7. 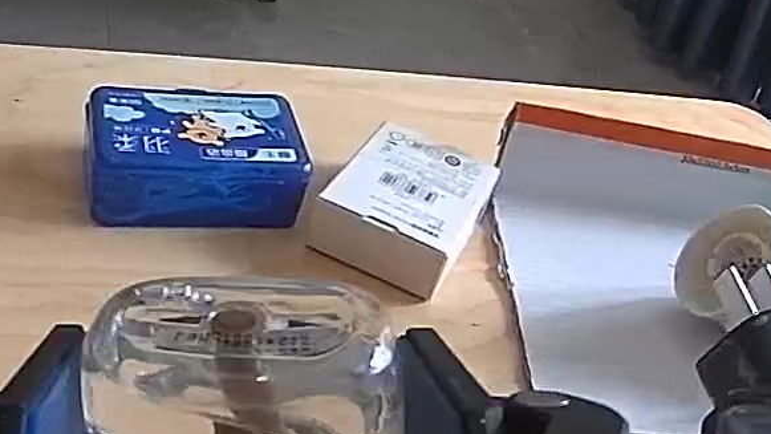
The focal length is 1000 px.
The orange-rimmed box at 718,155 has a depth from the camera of 0.43 m.
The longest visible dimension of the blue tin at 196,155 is 0.09 m.
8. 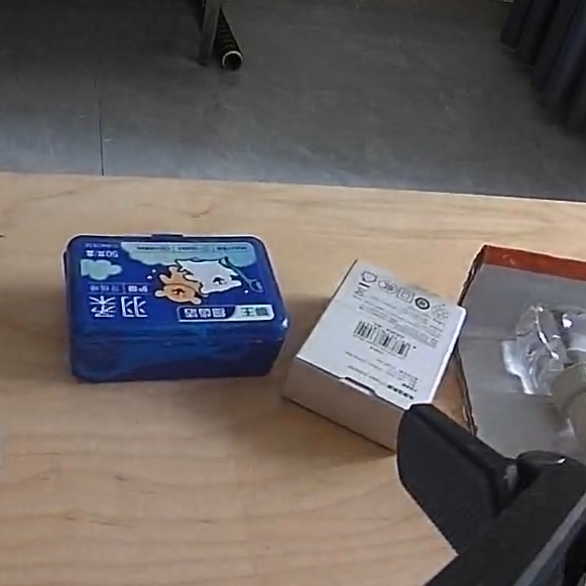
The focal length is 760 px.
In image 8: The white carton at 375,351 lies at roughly 0.30 m from the camera.
